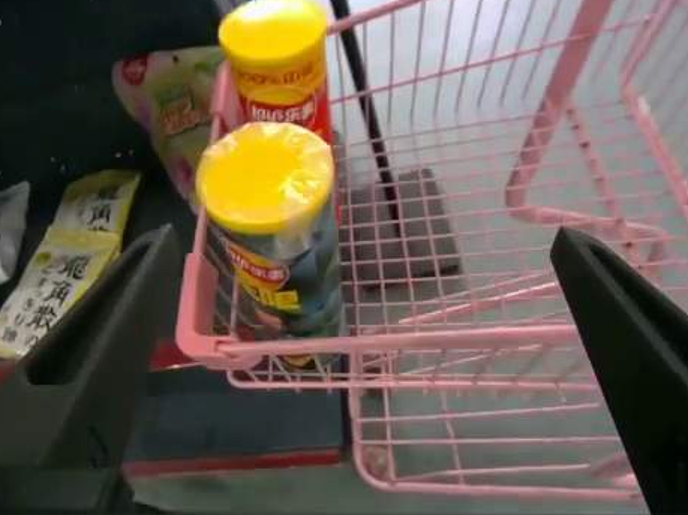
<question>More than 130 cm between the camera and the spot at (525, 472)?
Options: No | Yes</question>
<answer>No</answer>
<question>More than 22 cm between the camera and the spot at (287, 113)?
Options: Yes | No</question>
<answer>Yes</answer>
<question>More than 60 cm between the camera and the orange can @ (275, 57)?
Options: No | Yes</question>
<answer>No</answer>
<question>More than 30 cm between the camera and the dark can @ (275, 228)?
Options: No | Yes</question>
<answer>No</answer>
